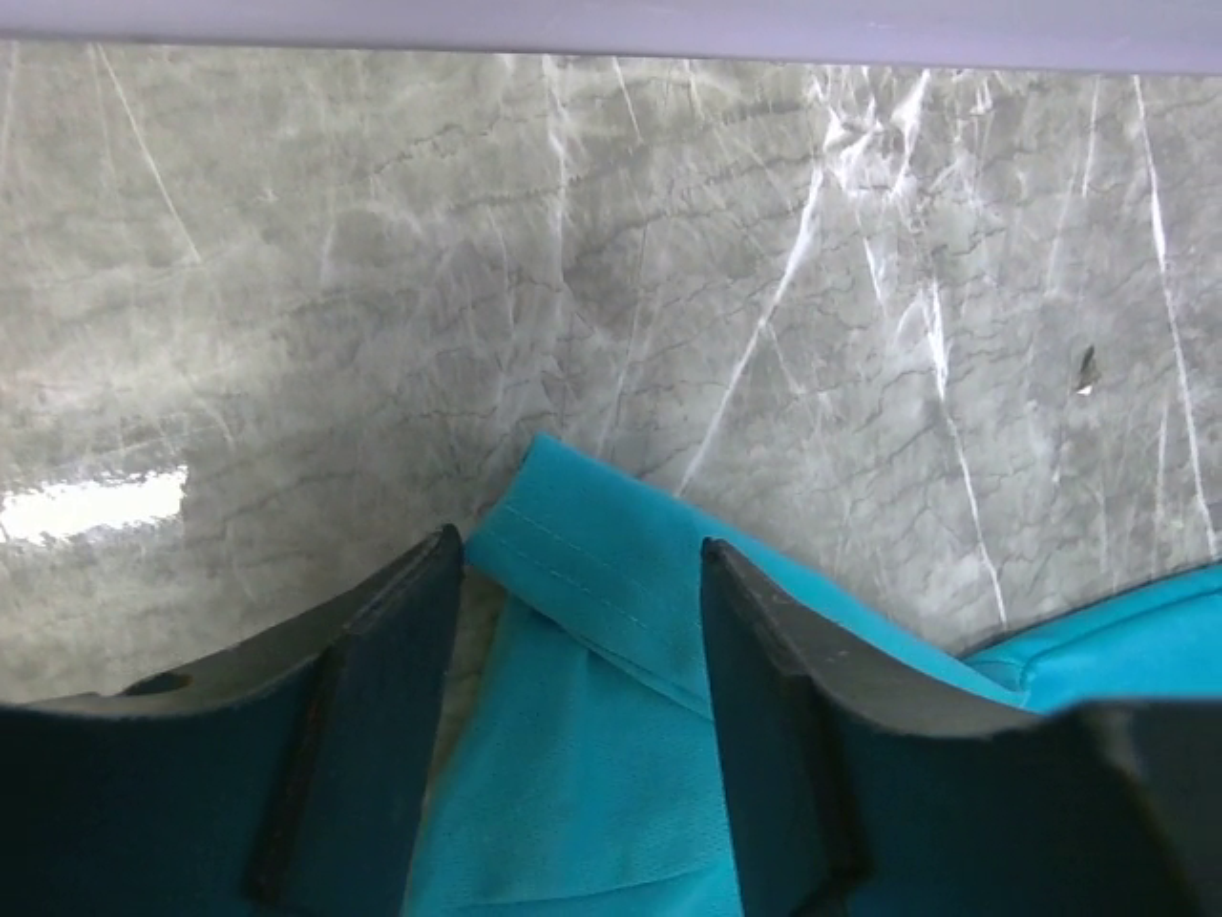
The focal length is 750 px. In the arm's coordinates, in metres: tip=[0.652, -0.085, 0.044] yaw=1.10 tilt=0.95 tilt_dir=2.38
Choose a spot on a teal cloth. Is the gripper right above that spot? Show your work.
Teal cloth: pixel (579, 803)
Where the gripper would land: (555, 545)
Gap right in the image ~ 0.007 m
Gap up in the image ~ -0.059 m
Image right, in the arm's axes = (cos(yaw), sin(yaw)) = (cos(1.10), sin(1.10)) = (0.454, 0.891)
Image up, in the arm's axes = (-sin(yaw), cos(yaw)) = (-0.891, 0.454)
Move = gap right * image right + gap up * image up = 0.007 * (0.454, 0.891) + (-0.059) * (-0.891, 0.454) = (0.056, -0.021) m
New position = tip + move = (0.652, -0.085) + (0.056, -0.021) = (0.708, -0.106) m
Length of the move = sqrt(0.056**2 + (-0.021)**2) = 0.060 m
Lined up (within 0.02 m)? 0.060 >= 0.02, so no
